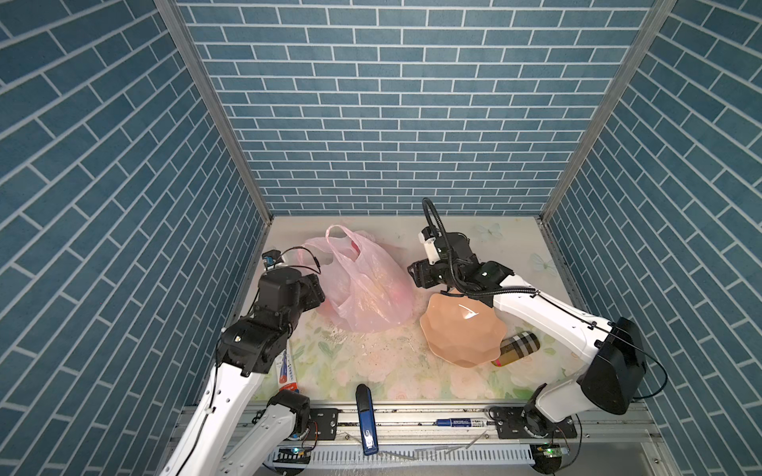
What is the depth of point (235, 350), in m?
0.443
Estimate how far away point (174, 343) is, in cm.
74.0
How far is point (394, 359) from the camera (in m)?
0.863
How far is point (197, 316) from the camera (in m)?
0.829
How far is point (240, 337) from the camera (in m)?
0.450
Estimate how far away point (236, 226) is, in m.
1.040
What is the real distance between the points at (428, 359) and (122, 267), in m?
0.766
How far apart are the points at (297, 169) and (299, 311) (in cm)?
68.9
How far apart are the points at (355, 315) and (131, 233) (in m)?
0.538
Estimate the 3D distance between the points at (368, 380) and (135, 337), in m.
0.554
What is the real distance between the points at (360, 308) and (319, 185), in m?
0.554
